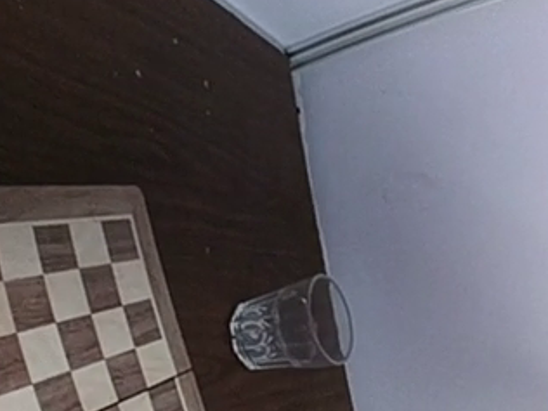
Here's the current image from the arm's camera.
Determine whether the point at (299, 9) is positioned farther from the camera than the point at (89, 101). yes
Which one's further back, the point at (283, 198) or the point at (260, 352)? the point at (283, 198)
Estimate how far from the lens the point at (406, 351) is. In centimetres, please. 73.3 cm
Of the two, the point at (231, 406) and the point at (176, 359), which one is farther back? the point at (231, 406)
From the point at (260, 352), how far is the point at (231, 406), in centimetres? 5.6 cm
